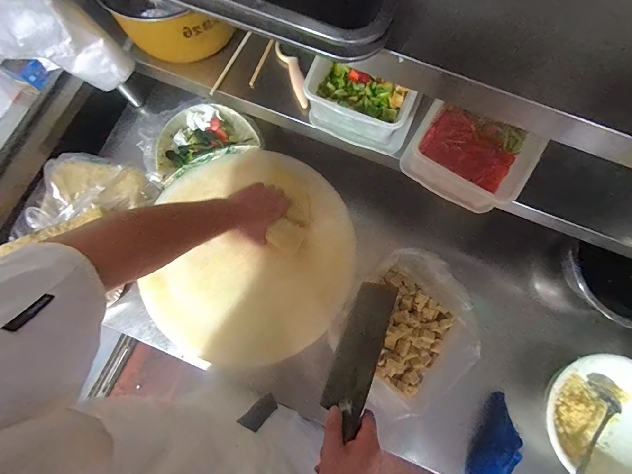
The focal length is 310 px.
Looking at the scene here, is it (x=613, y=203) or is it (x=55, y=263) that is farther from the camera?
(x=613, y=203)

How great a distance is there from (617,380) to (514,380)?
194 mm

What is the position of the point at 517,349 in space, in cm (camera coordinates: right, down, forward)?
(52.2, 29.1, 80.7)

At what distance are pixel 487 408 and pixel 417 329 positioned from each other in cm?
23.6

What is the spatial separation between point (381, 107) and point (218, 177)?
1.246 feet

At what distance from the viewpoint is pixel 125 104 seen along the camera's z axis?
2.620ft

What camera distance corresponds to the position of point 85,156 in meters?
0.713

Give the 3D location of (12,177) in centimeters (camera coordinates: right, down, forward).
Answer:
(-66.4, -13.0, 68.2)

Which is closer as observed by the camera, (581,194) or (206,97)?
(581,194)

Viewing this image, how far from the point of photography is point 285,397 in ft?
2.364

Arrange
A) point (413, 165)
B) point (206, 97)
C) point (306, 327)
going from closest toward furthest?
point (413, 165) → point (306, 327) → point (206, 97)

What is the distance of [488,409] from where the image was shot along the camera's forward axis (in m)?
0.677

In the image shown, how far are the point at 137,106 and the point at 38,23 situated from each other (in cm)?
34.4

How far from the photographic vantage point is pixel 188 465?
312 mm

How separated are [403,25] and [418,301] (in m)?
0.511

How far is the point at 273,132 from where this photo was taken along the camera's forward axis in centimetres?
78.9

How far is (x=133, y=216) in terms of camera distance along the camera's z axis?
0.420 meters

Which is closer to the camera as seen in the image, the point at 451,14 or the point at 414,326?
the point at 451,14

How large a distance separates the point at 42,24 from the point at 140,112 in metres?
0.346

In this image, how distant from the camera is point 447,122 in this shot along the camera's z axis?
0.532 metres

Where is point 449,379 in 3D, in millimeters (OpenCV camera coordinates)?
(236, 252, 550)

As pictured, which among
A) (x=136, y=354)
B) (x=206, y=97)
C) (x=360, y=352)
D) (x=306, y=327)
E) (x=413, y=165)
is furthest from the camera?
(x=136, y=354)

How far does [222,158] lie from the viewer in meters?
0.713
